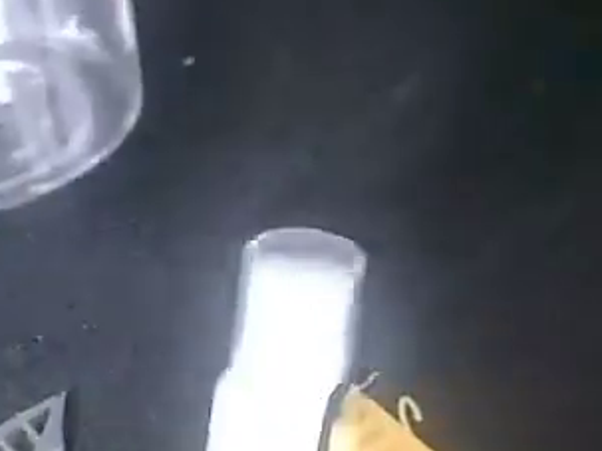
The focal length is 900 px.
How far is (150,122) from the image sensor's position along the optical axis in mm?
127

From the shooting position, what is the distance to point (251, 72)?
126mm

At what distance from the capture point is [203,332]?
5.91 inches

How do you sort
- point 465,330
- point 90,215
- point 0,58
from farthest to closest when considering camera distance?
point 465,330, point 90,215, point 0,58

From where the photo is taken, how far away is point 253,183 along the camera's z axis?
0.136 meters

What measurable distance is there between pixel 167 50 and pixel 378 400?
3.06 inches

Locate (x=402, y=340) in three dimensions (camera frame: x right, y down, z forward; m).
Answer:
(0.017, 0.020, 0.159)

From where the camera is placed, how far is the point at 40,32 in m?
0.082

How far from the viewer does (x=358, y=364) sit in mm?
160

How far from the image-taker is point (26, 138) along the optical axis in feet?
0.282

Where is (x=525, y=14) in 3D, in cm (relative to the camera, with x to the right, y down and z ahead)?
(2.9, -2.8, 12.9)

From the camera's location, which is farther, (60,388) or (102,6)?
(60,388)

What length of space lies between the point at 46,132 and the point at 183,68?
0.039m

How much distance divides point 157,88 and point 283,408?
1.92 inches

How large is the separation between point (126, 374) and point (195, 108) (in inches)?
2.03

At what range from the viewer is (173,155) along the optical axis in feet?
0.428

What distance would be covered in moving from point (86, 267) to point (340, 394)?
44 millimetres

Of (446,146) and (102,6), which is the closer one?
(102,6)

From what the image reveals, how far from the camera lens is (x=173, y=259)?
5.54 inches

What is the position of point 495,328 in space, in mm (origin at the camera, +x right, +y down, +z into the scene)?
(33, 18, 160)

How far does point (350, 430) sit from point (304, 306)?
0.018m

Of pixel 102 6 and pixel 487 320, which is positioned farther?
pixel 487 320

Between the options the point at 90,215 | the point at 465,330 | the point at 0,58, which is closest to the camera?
the point at 0,58
